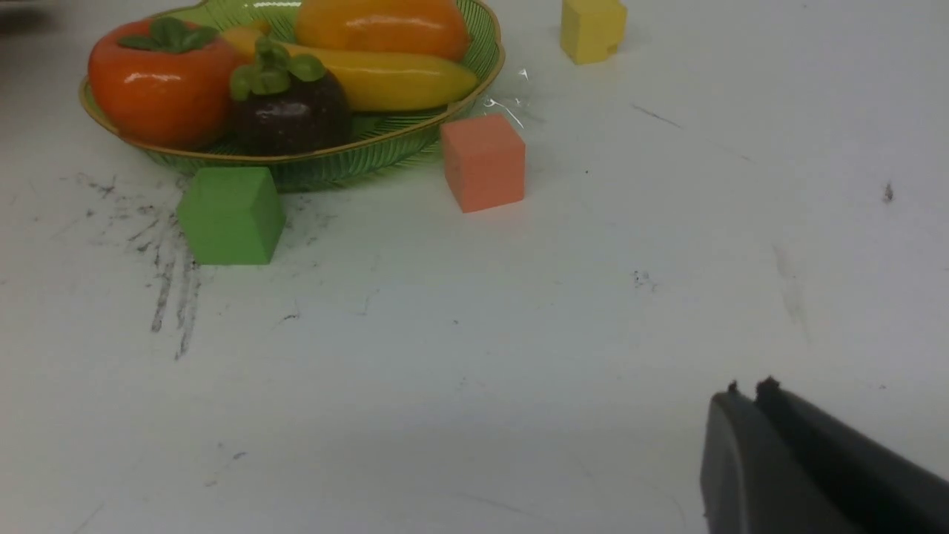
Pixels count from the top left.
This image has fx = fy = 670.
More than 100 mm wide: is that true of the mangosteen?
(A) No
(B) Yes
Answer: A
What's the z-distance of the mangosteen from the camera?
(A) 210 mm
(B) 925 mm
(C) 564 mm
(D) 344 mm
Answer: D
Depth estimate for the plate, please.
(A) 168 mm
(B) 345 mm
Answer: B
